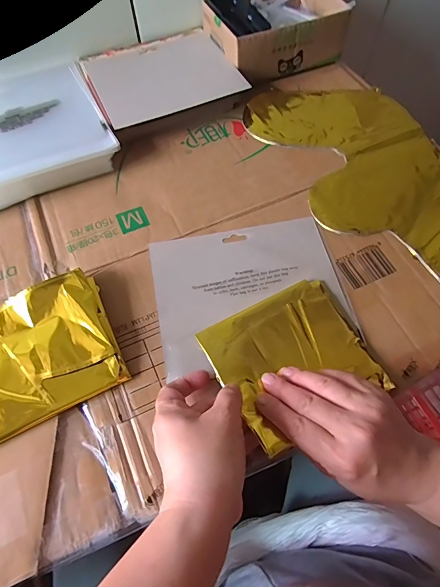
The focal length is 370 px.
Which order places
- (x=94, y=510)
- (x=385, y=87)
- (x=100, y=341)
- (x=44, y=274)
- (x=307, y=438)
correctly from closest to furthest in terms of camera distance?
(x=307, y=438), (x=94, y=510), (x=100, y=341), (x=44, y=274), (x=385, y=87)

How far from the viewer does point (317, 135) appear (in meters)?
0.499

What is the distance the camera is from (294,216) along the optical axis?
1.437 feet

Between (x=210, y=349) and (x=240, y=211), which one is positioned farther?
(x=240, y=211)

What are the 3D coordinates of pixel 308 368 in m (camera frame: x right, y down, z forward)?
(0.083, 0.070, 0.345)

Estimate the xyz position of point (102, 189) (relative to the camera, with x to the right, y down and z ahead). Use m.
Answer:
(-0.150, -0.133, 0.471)

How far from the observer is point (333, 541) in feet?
1.441

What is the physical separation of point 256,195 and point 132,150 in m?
0.186

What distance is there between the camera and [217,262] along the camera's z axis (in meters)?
0.407

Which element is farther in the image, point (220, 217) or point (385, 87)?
point (385, 87)

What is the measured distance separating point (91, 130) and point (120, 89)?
9.4 cm

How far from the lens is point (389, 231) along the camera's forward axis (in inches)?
16.73

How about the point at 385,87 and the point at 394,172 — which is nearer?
the point at 394,172

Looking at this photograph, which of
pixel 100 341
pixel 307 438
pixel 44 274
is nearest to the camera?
pixel 307 438

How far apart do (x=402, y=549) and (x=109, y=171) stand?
0.588 meters

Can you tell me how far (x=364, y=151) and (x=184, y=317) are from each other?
32.3 cm

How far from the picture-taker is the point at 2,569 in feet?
0.940

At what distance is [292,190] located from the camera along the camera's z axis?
45.7 cm

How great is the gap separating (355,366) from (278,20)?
525 millimetres

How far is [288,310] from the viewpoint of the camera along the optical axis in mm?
370

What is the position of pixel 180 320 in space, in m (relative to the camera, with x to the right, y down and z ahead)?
(-0.040, 0.027, 0.373)

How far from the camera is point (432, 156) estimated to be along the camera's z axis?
18.92 inches

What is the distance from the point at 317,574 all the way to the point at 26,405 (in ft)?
1.098
